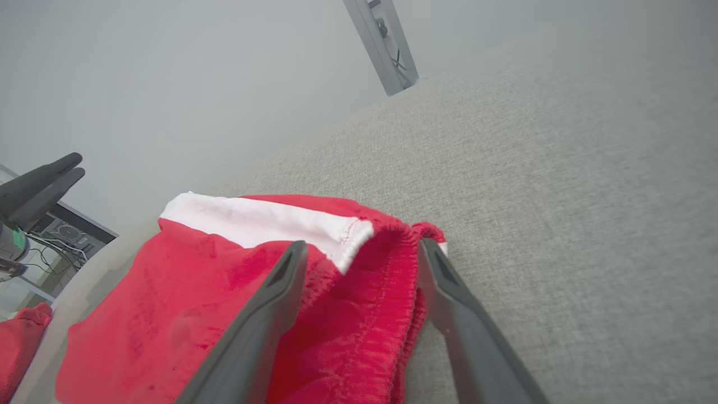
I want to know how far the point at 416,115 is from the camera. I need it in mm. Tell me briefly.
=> 223 mm from the camera.
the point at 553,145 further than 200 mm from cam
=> no
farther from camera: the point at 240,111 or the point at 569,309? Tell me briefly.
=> The farther one is the point at 240,111.
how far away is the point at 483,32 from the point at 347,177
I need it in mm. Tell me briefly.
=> 467 mm
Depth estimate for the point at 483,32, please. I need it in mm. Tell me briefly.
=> 479 mm or so.
